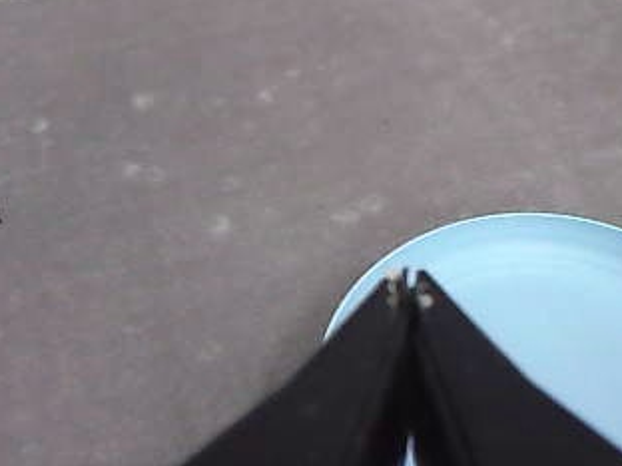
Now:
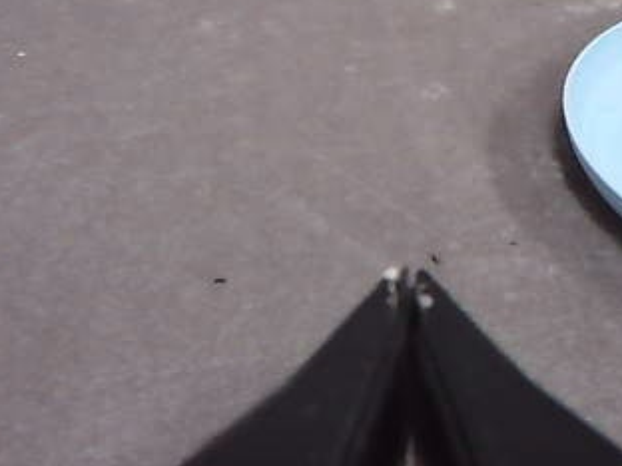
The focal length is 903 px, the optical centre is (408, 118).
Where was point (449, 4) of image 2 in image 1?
[225, 226]
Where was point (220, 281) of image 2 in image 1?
out of view
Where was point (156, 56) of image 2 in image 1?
out of view
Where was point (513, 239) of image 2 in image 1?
out of view
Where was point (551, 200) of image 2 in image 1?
out of view
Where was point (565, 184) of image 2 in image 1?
hidden
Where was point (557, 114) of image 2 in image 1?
hidden
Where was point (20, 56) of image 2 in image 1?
out of view
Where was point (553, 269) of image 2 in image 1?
out of view
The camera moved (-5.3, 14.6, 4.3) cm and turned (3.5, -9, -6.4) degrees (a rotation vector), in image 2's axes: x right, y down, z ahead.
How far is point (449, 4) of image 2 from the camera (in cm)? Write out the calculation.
Same point in image 1: (225, 226)
Lens distortion: small
Corrected for the turn = (225, 226) rotated by (-3.5, 9, 6.4) degrees = (354, 267)
Disparity in y = 267 - 4 = 263 px
Pixels from centre = 267 - 118 = 149 px
Depth = (focal length * move down - pixels from centre * move ahead) / disparity = (903 * 14.6 - 149 * 4.3) / 263 = (13183.8 - 640.7) / 263 = 12543.1 / 263 = 47.7 cm
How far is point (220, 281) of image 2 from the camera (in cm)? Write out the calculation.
Same point in image 1: out of view, so can't triangulate
Estimated depth ~ 30.3 cm
